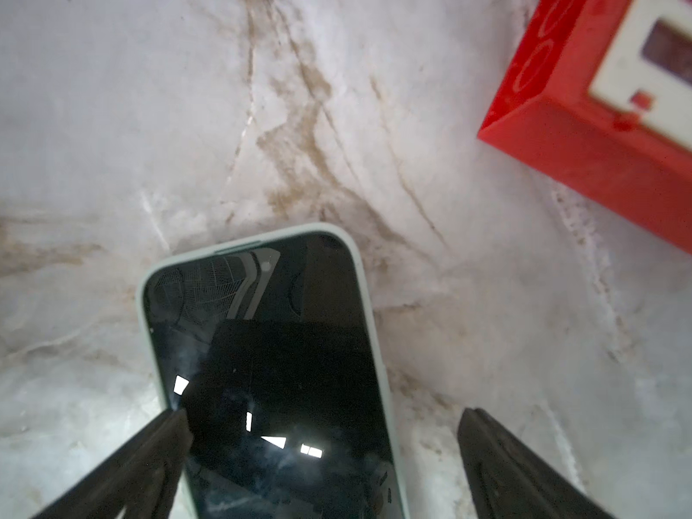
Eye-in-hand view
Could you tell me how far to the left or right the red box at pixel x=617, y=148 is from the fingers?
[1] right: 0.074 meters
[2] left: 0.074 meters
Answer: 1
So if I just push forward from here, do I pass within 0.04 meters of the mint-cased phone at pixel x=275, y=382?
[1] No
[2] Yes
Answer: 2
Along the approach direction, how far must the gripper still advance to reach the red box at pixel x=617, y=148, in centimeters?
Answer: 1.6 centimeters
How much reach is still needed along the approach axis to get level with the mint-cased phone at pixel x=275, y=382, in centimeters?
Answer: 0.7 centimeters
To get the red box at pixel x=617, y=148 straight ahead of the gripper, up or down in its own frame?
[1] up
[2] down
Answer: 1
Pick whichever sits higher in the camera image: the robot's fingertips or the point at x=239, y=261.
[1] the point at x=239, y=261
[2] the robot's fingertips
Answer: 1
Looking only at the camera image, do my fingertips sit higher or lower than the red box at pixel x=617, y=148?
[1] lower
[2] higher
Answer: 1
